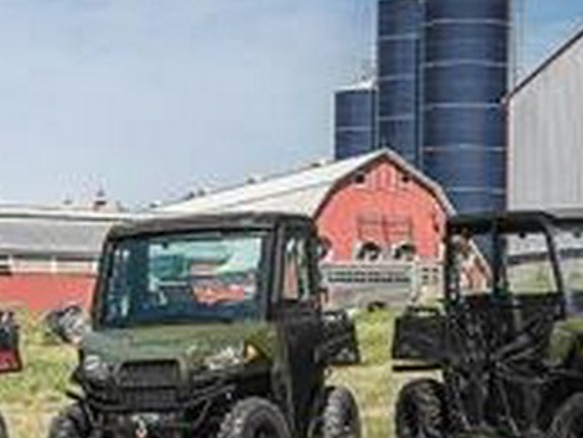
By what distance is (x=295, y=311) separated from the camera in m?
13.7

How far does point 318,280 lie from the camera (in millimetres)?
14184

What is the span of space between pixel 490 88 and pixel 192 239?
163 ft

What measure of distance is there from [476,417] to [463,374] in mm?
409

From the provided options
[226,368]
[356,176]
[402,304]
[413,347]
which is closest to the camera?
[226,368]

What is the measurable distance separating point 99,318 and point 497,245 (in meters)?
3.48

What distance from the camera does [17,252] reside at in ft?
188

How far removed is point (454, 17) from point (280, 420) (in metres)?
51.9

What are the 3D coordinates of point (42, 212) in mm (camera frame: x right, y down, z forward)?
(-8831, -228, 61478)

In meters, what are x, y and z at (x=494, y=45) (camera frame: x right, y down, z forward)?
(7.26, -6.21, 63.46)

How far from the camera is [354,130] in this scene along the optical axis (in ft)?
252

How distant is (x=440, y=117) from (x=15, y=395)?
4044 centimetres

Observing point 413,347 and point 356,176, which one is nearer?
point 413,347

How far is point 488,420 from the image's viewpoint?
14634 millimetres

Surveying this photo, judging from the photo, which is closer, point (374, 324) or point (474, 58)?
point (374, 324)

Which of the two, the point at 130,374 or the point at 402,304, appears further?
the point at 402,304

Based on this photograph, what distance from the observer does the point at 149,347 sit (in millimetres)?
12982

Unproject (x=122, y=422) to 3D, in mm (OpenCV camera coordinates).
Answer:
(-1257, 1519, 12936)

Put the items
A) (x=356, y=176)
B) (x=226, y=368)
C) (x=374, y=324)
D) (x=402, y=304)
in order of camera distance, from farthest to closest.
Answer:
1. (x=356, y=176)
2. (x=402, y=304)
3. (x=374, y=324)
4. (x=226, y=368)

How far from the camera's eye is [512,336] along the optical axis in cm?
1450

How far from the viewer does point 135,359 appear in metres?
12.9

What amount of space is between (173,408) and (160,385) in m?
0.20

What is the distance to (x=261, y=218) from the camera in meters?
13.6
